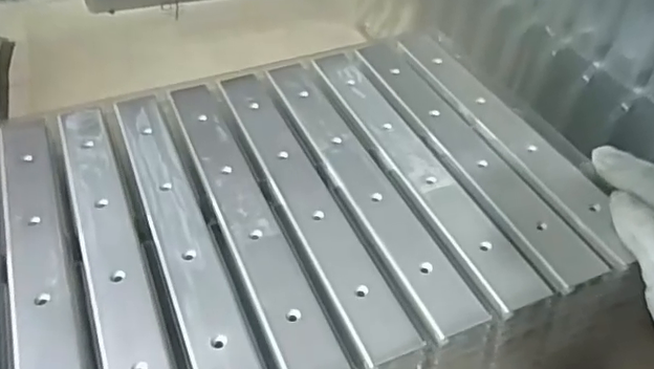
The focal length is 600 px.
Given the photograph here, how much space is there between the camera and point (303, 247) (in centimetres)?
33.8

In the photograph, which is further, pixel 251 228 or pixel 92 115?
pixel 92 115

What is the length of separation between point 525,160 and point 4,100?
0.503m

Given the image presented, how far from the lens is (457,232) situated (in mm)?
348

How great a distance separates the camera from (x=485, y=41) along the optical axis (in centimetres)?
51.6

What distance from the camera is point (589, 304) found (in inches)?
13.35

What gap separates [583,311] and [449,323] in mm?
90

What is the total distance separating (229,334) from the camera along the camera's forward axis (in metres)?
0.299

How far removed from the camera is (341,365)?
11.34 inches

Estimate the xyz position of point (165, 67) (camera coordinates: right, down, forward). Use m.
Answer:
(-0.183, -0.132, 0.677)

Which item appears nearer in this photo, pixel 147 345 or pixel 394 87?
pixel 147 345

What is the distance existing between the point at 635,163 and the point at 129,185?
11.93 inches

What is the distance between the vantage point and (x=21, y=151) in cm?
38.8

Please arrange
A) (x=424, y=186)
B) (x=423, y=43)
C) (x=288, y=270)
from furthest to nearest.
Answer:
(x=423, y=43)
(x=424, y=186)
(x=288, y=270)

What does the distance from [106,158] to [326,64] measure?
182mm

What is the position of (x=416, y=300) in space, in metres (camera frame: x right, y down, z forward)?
(0.047, 0.060, 0.314)

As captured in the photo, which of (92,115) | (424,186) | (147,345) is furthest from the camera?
(92,115)

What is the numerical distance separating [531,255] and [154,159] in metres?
0.238

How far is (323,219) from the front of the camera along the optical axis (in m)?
0.354

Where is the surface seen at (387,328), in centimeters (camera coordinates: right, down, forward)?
(3.0, 7.2, 30.1)

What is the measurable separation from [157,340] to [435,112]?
9.56 inches

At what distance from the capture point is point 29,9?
2.370 ft
